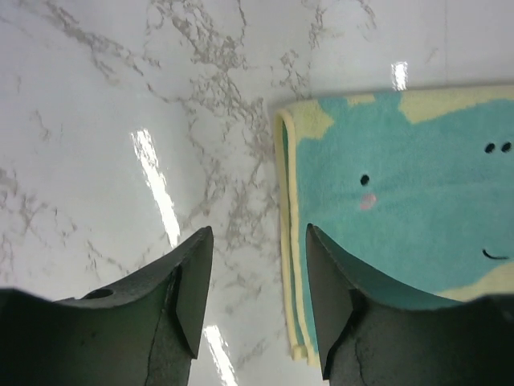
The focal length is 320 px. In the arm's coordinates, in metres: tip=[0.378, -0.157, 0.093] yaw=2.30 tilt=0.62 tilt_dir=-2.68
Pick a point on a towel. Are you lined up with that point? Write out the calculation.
Towel: at (404, 174)
Spot straight below the gripper: (237, 186)
Offset right in the picture ≈ 0.133 m
Offset up in the picture ≈ 0.005 m
Picture right, in the arm's axes = (cos(yaw), sin(yaw)) = (cos(2.30), sin(2.30)) = (-0.666, 0.746)
Picture up, in the arm's axes = (-sin(yaw), cos(yaw)) = (-0.746, -0.666)
Move = offset right · picture right + offset up · picture up = 0.133 · (-0.666, 0.746) + 0.005 · (-0.746, -0.666) = (-0.092, 0.096) m
Goal = tip + move = (0.378, -0.157) + (-0.092, 0.096) = (0.286, -0.061) m
Distance to move = √((-0.092)² + 0.096²) = 0.133 m
Lined up (within 0.02 m)? 0.133 ≥ 0.02, so no
